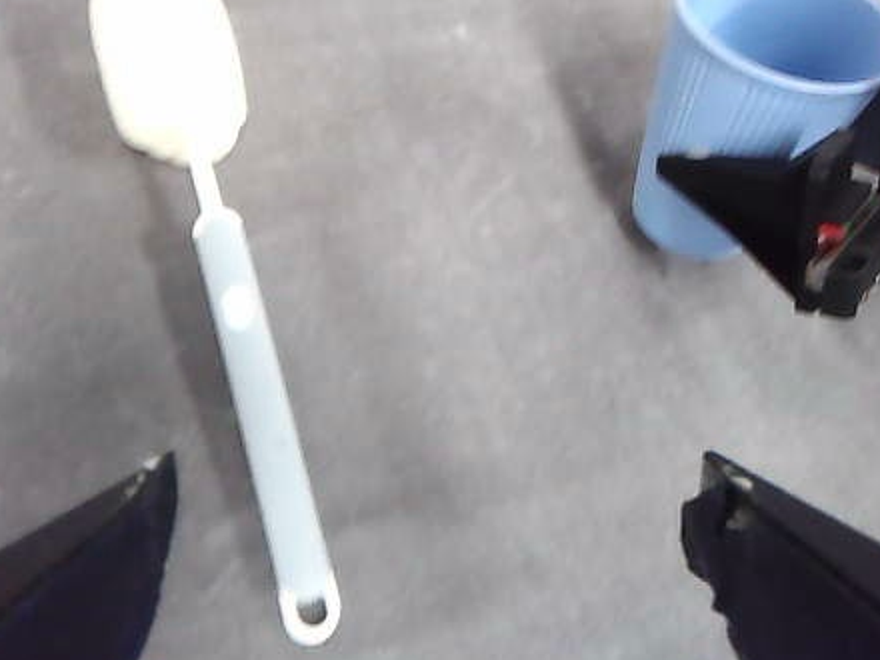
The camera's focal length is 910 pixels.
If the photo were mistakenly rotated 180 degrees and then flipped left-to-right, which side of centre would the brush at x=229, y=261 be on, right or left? Left.
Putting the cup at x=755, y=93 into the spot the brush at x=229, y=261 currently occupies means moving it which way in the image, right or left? Left.
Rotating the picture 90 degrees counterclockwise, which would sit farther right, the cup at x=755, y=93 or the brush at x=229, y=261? The brush.
